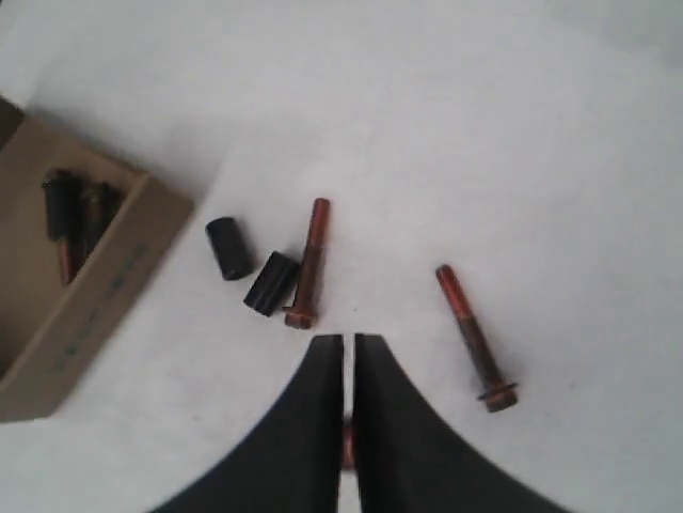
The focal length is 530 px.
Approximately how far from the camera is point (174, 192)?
305 mm

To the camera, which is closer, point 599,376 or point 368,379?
point 368,379

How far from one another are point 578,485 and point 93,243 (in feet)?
0.965

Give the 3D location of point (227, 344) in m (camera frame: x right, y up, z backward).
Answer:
(-0.066, -0.064, -0.306)

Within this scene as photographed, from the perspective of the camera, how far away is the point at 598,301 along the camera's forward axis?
0.896ft

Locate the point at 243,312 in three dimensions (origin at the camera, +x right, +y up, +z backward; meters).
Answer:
(-0.058, -0.046, -0.308)

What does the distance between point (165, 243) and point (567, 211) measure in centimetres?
23.0

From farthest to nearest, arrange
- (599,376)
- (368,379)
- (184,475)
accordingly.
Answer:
(184,475) → (599,376) → (368,379)

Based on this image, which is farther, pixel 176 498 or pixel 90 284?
pixel 90 284

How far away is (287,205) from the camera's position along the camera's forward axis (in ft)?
1.036

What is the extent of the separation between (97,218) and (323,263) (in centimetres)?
14.1

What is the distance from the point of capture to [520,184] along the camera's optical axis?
0.292 m

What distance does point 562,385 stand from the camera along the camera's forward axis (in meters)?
0.269

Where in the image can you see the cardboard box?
(80, 310)

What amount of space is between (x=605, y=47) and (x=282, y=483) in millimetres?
309

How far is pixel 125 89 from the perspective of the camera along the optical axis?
0.354 meters

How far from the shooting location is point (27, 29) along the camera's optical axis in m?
0.379

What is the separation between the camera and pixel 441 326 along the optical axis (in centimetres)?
28.6

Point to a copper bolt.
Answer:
(347,444)
